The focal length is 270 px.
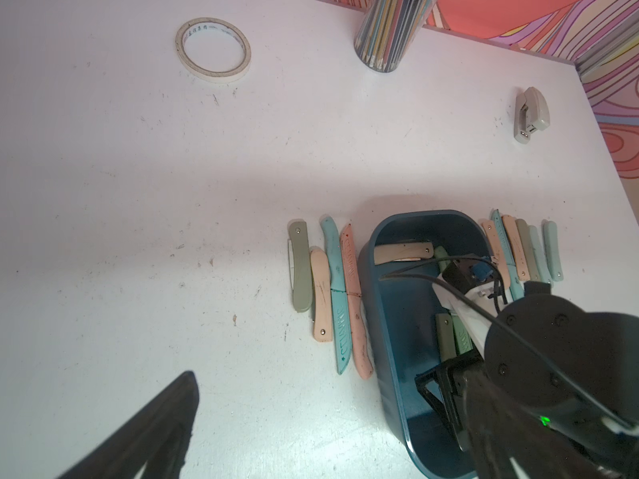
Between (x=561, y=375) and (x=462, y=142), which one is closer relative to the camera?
(x=561, y=375)

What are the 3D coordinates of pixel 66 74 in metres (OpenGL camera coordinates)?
(-0.279, 0.171, -0.301)

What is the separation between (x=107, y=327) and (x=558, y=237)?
635 mm

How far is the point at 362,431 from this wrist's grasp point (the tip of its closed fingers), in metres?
0.243

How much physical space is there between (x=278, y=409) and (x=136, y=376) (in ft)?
0.441

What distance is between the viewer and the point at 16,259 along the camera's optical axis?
249mm

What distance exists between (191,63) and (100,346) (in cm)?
31.3

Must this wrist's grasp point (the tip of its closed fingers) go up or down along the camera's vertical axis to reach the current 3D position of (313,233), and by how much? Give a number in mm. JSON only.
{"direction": "up", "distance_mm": 56}

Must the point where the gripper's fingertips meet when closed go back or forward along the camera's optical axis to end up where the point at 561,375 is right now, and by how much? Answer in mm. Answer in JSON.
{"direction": "forward", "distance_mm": 32}

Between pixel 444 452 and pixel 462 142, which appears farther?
pixel 462 142

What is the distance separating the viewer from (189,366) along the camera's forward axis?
10.35 inches

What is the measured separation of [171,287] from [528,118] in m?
0.615

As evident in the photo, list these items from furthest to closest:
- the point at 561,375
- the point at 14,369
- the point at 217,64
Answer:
the point at 217,64 > the point at 14,369 > the point at 561,375

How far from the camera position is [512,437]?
0.069 m

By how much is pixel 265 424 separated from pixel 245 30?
1.532 feet

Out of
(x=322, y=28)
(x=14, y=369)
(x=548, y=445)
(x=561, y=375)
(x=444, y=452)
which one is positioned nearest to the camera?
(x=548, y=445)

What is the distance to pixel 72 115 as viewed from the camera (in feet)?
0.957

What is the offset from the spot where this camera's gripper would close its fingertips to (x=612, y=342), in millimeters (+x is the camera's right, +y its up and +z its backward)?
(133, 5, -25)

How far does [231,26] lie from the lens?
0.365m

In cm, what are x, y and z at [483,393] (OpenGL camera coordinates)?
(5.1, -4.5, -8.2)

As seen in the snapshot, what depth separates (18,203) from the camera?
26.0cm

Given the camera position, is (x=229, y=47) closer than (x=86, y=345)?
No

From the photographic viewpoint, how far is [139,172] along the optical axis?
0.966 ft

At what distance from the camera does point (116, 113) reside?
30.4 centimetres

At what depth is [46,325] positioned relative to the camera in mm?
243

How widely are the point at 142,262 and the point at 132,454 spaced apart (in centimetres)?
24.7

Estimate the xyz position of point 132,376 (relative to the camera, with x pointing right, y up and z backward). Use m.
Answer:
(-0.169, -0.116, -0.249)
